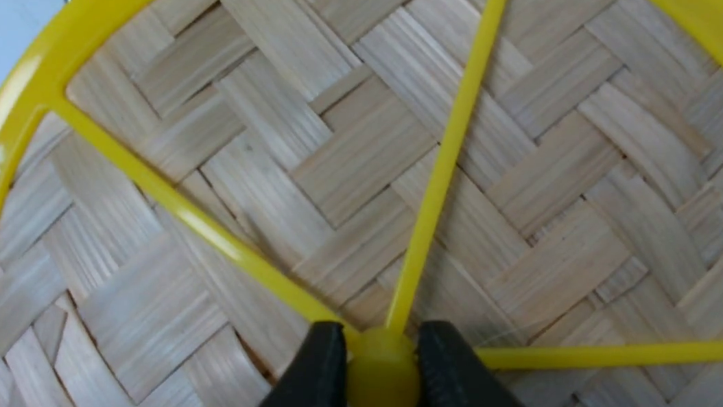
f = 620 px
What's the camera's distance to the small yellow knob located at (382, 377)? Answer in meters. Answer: about 0.108 meters
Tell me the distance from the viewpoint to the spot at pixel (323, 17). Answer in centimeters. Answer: about 14.4 centimeters
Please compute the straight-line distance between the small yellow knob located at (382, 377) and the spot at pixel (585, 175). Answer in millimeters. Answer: about 66 millimeters
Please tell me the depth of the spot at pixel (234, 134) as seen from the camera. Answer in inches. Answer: about 5.7 inches
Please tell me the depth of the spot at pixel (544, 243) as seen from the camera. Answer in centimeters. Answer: about 13.5 centimeters
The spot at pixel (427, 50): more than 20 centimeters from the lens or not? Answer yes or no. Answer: no
